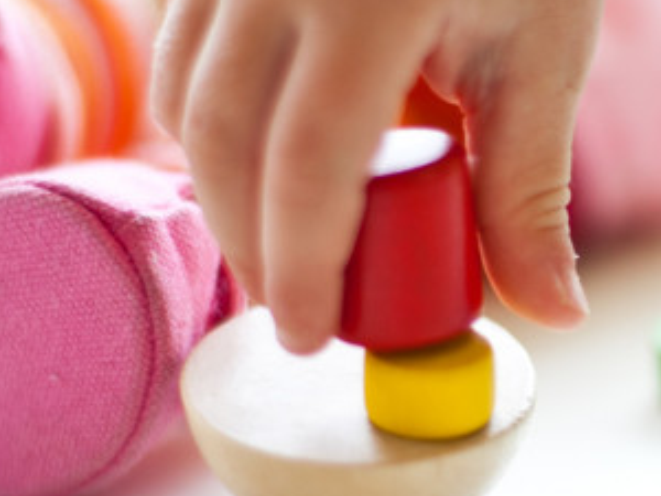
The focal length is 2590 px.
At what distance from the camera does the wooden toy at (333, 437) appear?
0.332 m
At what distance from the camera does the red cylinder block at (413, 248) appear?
0.318 m
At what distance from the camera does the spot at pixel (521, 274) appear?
0.328 m
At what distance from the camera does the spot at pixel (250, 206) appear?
0.311 m
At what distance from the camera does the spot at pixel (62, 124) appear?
0.403 m
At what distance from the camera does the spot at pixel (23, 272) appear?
0.344 m
